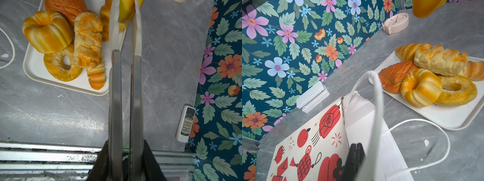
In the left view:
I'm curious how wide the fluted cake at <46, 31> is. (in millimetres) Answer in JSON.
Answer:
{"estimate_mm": 85}
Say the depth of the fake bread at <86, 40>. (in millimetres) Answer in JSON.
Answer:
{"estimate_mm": 233}
